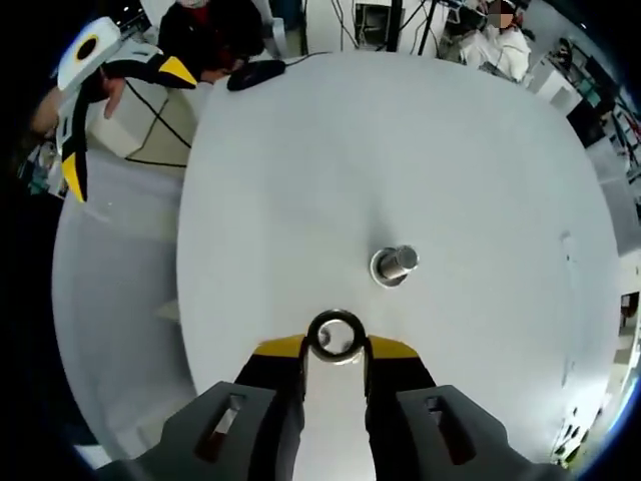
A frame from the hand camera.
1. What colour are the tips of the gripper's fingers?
The fingertips are yellow.
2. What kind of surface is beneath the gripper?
A smooth white tabletop
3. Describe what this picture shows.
A gripper holds a metal ring over a table where a short metal pin stands, with people, another gripper and equipment in the background.
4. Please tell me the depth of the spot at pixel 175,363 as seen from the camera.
0.191m
